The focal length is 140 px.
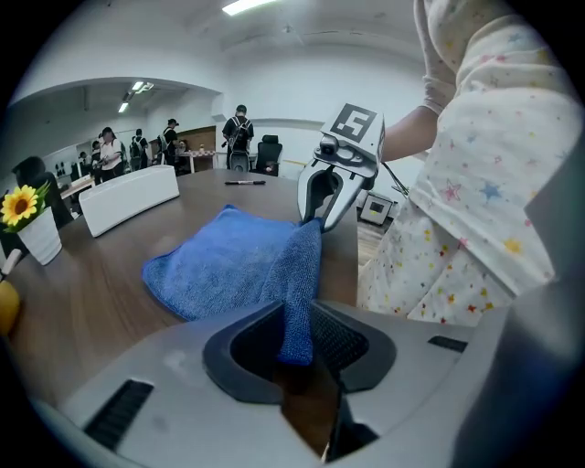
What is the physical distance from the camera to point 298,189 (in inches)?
8.44

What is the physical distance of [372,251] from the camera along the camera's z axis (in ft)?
5.076

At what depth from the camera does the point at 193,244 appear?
17.4 centimetres

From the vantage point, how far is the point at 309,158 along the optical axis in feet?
7.940

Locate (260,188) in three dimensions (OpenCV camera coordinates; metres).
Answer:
(-0.120, -0.153, 0.444)

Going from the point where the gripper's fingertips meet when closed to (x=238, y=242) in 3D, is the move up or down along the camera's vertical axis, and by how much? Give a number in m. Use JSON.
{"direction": "up", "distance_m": 0.041}

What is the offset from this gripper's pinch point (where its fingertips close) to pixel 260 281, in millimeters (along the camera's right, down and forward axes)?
(-46, -2, 34)

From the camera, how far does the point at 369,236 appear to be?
1857 mm

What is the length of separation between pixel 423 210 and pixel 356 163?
0.120 metres

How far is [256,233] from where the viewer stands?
21.6 centimetres

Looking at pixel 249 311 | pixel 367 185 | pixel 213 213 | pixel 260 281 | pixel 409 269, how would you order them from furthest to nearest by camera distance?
pixel 213 213 > pixel 367 185 > pixel 409 269 > pixel 260 281 > pixel 249 311

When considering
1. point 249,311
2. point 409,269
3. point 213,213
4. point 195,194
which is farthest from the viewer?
point 195,194

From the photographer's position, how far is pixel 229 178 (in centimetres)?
53.6

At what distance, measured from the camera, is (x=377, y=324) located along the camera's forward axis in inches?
2.40

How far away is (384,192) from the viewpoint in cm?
214.4

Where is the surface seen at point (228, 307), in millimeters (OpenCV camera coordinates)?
(-69, 76, 124)

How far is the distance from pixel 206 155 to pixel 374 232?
13.242 feet

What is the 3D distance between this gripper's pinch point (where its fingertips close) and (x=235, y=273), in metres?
0.085

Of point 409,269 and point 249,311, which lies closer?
point 249,311

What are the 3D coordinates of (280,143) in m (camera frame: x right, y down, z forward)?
(-0.305, -1.786, 2.439)

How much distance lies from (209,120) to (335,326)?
4166 millimetres

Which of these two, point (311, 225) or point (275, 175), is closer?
point (311, 225)

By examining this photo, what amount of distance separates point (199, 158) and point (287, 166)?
8.203 feet

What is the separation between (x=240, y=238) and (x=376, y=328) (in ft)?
0.638

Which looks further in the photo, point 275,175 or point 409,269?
point 275,175

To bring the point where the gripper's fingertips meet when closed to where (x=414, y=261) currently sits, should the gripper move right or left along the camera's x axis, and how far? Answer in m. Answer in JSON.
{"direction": "right", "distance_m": 0.160}

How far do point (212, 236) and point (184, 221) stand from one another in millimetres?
98
